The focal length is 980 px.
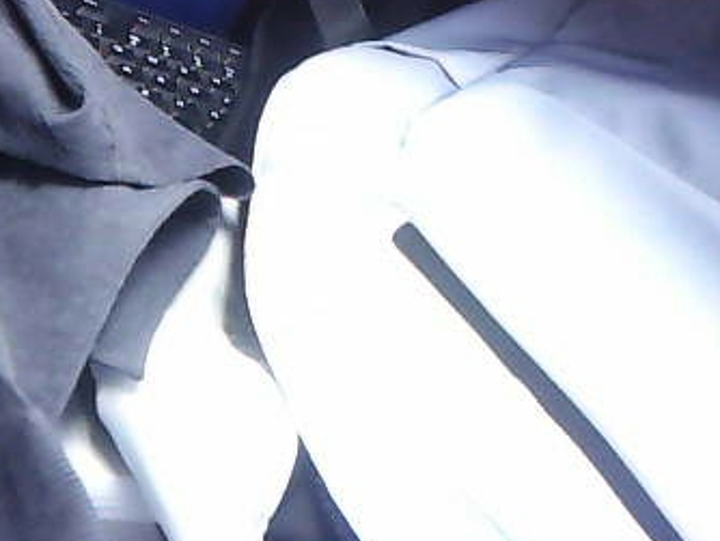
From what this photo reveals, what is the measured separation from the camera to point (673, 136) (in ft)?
1.416

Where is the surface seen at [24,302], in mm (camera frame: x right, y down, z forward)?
(-96, 9, 276)

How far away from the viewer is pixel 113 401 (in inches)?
10.17

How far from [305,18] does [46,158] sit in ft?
0.909

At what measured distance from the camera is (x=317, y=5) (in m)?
0.540

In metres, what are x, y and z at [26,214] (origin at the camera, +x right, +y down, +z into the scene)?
(-0.104, -0.017, 0.298)

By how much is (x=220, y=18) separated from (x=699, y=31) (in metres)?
0.327

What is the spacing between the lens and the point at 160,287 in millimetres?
282

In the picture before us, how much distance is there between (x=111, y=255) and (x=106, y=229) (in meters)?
0.011

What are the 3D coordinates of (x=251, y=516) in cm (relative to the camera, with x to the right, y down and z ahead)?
(-2.7, 6.0, 24.5)

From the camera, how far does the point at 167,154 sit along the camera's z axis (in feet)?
1.046

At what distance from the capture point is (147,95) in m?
0.508

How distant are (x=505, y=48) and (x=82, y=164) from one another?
0.804ft

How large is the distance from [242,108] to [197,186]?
23.6cm

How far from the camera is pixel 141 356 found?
10.30 inches

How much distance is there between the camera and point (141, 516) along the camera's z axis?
25.3 cm

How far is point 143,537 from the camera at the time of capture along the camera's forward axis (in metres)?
0.253
